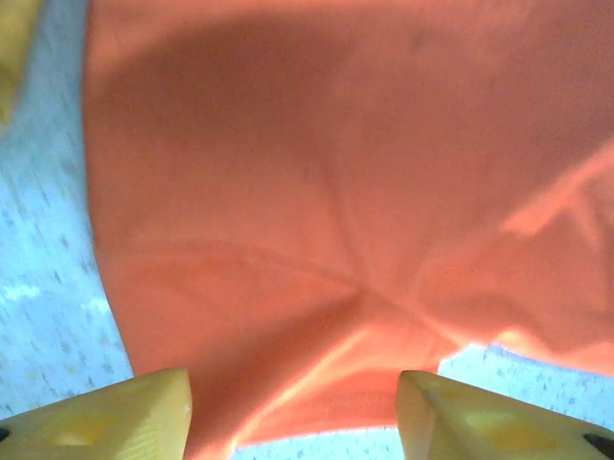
In gripper terms, how much left/right and up/down until the tool tip points at the orange t-shirt at (344,191), in cm? A rough figure will do. Return JSON. Positive means left and down. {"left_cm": -2, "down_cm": -1}
How far is it, along the gripper's heading, from the fingertips to the orange t-shirt at (344,191), in cm? A rough figure will do. Return JSON. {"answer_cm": 10}
